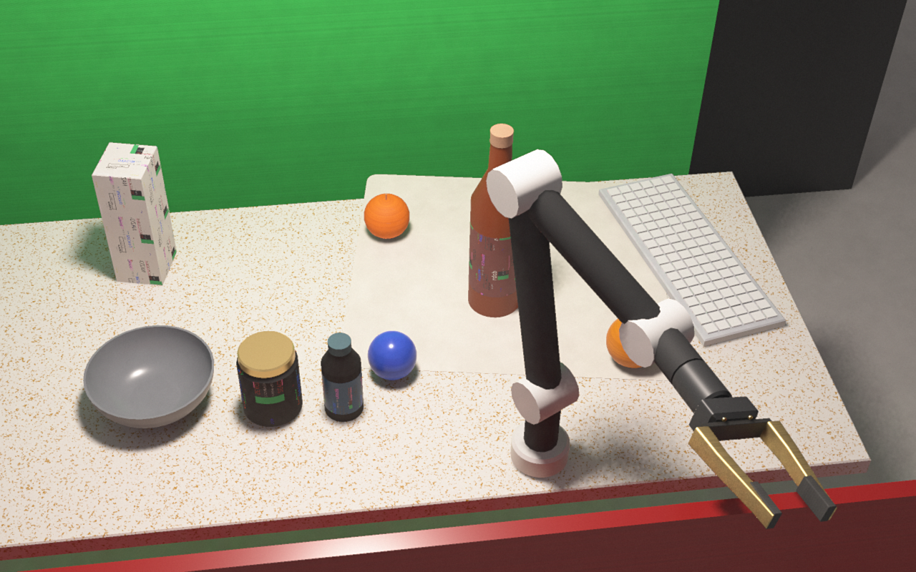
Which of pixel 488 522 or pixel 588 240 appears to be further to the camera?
pixel 488 522

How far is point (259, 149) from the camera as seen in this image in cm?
213.8

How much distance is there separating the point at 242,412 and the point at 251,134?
0.646 m

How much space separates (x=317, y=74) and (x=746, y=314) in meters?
0.808

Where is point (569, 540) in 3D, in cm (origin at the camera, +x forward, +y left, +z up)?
(124.7, -11.2, -25.7)

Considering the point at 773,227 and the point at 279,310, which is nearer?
the point at 279,310

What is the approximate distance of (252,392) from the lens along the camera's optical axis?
5.146 feet

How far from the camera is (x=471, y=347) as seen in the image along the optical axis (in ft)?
5.669

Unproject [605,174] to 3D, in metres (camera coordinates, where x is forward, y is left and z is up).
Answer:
(2.281, -0.273, 0.205)

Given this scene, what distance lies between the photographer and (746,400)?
50.40 inches

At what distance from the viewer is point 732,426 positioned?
4.112 feet

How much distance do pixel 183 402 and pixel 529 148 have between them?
0.858 m

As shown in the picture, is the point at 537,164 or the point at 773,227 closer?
the point at 537,164

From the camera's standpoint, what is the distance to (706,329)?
68.36 inches

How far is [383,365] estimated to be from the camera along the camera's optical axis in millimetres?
1638

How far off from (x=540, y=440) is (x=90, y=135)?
100.3 centimetres

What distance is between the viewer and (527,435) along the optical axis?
1541 mm
